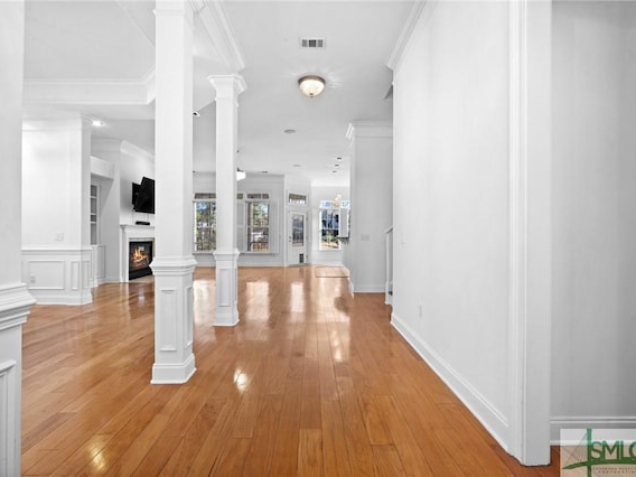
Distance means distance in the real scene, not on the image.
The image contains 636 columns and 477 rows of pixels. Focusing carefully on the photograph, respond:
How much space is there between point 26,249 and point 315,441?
6.06 metres

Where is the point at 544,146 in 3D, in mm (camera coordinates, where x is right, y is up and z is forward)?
(1037, 423, 1705)

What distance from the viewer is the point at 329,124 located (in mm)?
6930

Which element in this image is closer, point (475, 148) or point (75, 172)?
point (475, 148)

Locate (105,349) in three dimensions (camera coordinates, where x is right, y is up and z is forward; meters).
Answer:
(-1.95, -1.02, 3.41)

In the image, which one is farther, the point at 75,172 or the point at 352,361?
the point at 75,172

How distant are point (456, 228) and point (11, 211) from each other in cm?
234

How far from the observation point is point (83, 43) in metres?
4.07

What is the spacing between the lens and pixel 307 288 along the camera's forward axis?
758 centimetres

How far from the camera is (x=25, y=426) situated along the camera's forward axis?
6.70 feet

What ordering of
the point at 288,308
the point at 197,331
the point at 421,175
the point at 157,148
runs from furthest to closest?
the point at 288,308, the point at 197,331, the point at 421,175, the point at 157,148

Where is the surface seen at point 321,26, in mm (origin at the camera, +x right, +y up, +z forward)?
(37, 2085, 3654)

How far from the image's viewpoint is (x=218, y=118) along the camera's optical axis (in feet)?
13.9

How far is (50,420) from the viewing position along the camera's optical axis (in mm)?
2108

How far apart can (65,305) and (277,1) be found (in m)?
5.29

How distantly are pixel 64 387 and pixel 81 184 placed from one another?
423 centimetres

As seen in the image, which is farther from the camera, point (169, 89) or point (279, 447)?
point (169, 89)

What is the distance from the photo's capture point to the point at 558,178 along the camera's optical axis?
187 cm

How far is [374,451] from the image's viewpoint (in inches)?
70.5

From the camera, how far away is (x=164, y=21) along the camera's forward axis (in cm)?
272

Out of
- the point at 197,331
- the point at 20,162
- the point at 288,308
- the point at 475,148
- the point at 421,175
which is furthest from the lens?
the point at 288,308

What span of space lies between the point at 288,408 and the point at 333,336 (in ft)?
5.45

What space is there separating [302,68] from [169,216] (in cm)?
284
